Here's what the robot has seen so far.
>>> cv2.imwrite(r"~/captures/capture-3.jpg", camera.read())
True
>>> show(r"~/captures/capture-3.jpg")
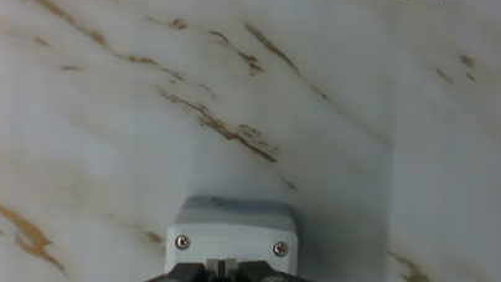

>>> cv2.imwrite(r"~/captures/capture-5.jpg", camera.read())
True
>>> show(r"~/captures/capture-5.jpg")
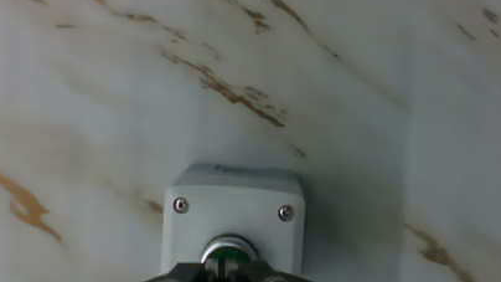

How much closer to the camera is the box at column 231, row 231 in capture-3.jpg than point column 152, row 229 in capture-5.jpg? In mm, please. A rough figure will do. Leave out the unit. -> 63
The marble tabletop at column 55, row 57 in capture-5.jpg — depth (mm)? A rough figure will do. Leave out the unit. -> 335
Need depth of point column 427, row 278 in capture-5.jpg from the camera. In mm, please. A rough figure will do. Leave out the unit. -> 342
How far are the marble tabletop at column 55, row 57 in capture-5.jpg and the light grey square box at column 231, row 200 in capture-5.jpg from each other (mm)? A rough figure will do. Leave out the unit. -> 149
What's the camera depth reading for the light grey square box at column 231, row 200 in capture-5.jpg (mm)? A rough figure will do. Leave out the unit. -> 272
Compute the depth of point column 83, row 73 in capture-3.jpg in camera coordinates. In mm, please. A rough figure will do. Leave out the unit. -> 353
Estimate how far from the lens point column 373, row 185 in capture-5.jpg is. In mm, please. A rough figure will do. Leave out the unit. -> 337
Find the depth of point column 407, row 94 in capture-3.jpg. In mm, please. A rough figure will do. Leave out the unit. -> 354
